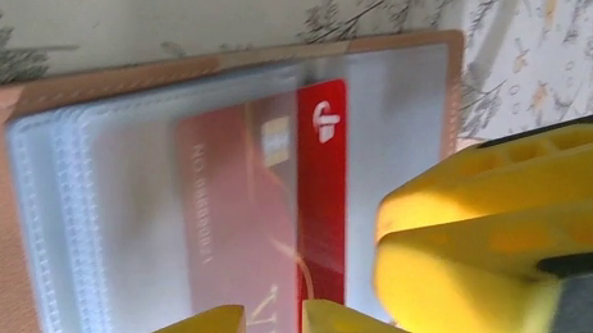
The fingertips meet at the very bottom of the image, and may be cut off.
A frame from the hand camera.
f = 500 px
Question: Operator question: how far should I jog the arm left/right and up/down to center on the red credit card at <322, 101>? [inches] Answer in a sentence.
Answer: The move is 0.5 inches right and 1.0 inches up.

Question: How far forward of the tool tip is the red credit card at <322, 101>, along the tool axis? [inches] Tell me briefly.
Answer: Approximately 1.9 inches.

